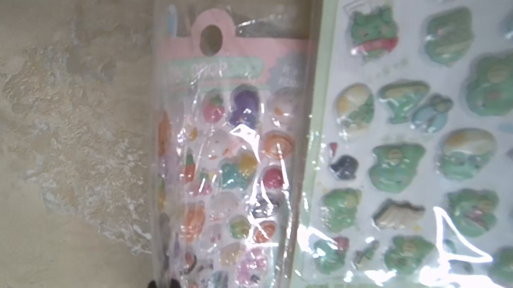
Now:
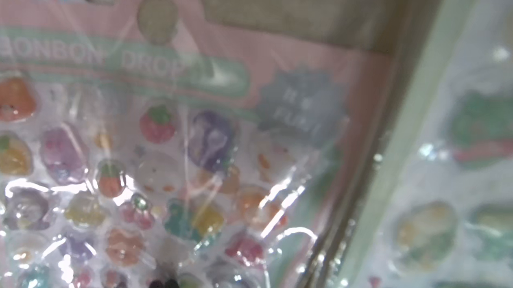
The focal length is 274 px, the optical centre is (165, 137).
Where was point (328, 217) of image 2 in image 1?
[299, 111]
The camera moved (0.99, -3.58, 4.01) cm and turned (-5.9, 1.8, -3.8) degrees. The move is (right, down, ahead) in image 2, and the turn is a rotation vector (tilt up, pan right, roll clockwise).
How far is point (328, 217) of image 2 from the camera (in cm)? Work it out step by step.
In image 1: (299, 111)
Lens distortion: small
Without the rotation = (299, 111) rotated by (5.9, -1.8, 3.8) degrees = (293, 91)
Shift in y = 91 - 217 = -126 px
Pixels from centre = 91 - 137 = -46 px
Depth = (focal length * move down - pixels from centre * move ahead) / shift = (274 * (-3.58) - (-46) * 4.01) / (-126) = (-980.92 - (-184.46)) / (-126) = -796.46 / (-126) = 6.3 cm
